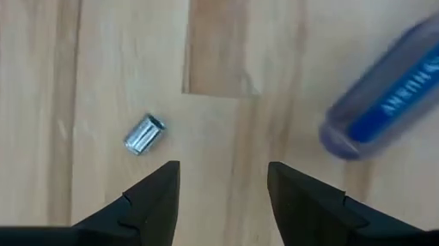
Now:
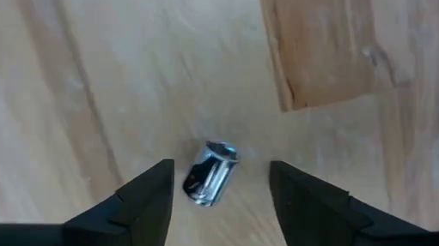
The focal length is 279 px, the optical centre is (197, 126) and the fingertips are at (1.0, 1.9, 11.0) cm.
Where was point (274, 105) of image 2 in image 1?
[178, 86]
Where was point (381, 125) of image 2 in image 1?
[237, 119]
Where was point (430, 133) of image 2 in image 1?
[264, 134]
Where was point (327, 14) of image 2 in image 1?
[221, 42]
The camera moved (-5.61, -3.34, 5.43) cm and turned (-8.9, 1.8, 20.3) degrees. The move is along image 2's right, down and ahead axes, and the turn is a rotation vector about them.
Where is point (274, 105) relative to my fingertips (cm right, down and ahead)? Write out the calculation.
Match in image 1: (178, 86)
Lens distortion: small
Without the rotation = (178, 86) rotated by (8.9, -1.8, -20.3) degrees = (148, 52)
Shift in x = 148 - 274 = -126 px
Pixels from centre = 148 - 197 = -49 px
Depth = (focal length · move right - pixels from centre · move ahead) / shift = (279 · (-5.61) - (-49) · 5.43) / (-126) = (-1565.19 - (-266.07)) / (-126) = -1299.12 / (-126) = 10.3 cm
Right of the camera = (x - centre x) · depth / focal length = (274 - 197) · 10.3 / 279 = 2.8 cm
Down from the camera = (y - centre y) · depth / focal length = (105 - 126) · 10.3 / 279 = -0.8 cm
From the fingertips = (right, down, depth) - fingertips = (2.8, -0.8, 10.3) - (1.0, 1.9, 11.0) = (1.8, -2.7, -0.7) cm
Is that point where the fingertips would close? no
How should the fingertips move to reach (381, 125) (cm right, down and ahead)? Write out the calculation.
Match in image 1: (237, 119)
Lens distortion: small
Without the rotation = (237, 119) rotated by (8.9, -1.8, -20.3) degrees = (216, 64)
Shift in x = 216 - 381 = -165 px
Pixels from centre = 216 - 197 = 19 px
Depth = (focal length · move right - pixels from centre · move ahead) / shift = (279 · (-5.61) - 19 · 5.43) / (-165) = (-1565.19 - 103.17) / (-165) = -1668.36 / (-165) = 10.1 cm
Right of the camera = (x - centre x) · depth / focal length = (381 - 197) · 10.1 / 279 = 6.7 cm
Down from the camera = (y - centre y) · depth / focal length = (125 - 126) · 10.1 / 279 = 0.0 cm
From the fingertips = (right, down, depth) - fingertips = (6.7, 0.0, 10.1) - (1.0, 1.9, 11.0) = (5.7, -1.9, -0.9) cm
Is that point where the fingertips would close? no
